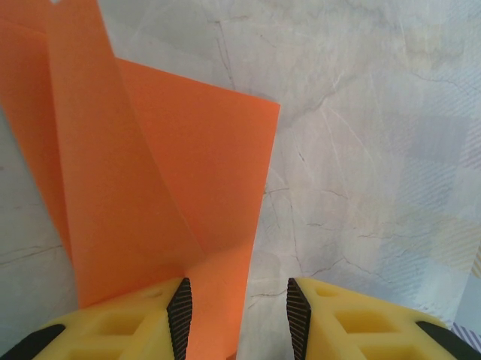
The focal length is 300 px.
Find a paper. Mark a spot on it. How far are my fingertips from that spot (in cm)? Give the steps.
Where the fingertips would meet: at (238, 292), depth ≈ 9.3 cm
Paper: at (151, 176), depth ≈ 8.0 cm
Forward = object depth - fingertip depth = 8.0 - 9.3 = -1.3 cm
Right of the fingertips ≈ -2.4 cm
Down from the fingertips ≈ -3.6 cm
Distance = sqrt(forward^2 + right^2 + down^2) = sqrt((-1.3)^2 + (-2.4)^2 + (-3.6)^2) = 4.5 cm
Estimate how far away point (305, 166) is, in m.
0.123
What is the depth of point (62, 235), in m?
0.069
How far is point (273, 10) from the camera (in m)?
0.093
